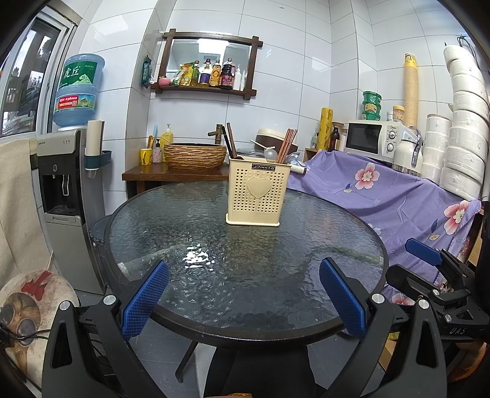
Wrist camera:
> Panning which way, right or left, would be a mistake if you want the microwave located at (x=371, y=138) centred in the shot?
left
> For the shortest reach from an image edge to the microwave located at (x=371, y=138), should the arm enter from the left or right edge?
right
